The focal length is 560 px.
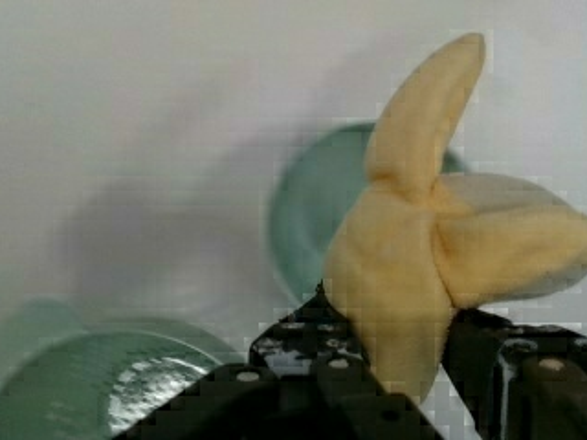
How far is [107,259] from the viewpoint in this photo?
350 millimetres

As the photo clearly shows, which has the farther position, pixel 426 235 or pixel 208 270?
pixel 208 270

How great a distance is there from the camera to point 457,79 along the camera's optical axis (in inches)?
6.39

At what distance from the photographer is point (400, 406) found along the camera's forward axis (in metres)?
0.091

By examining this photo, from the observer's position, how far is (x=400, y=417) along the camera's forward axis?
8.7 centimetres

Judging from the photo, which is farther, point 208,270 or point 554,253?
point 208,270

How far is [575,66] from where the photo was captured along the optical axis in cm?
37.1

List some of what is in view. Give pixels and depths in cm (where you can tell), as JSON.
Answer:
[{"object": "muted-green mug", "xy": [309, 211]}, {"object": "banana", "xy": [437, 239], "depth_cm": 15.7}]

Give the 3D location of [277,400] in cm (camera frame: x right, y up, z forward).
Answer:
(-0.3, -3.4, 10.8)

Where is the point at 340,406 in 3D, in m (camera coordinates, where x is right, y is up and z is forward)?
(0.007, -0.030, 0.091)

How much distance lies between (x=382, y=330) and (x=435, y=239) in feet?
0.096

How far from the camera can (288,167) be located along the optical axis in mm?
356

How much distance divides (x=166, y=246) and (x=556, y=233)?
0.812 ft

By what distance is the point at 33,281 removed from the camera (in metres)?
0.349

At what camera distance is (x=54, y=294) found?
1.143 ft

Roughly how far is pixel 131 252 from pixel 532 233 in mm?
257

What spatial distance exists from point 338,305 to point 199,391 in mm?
60
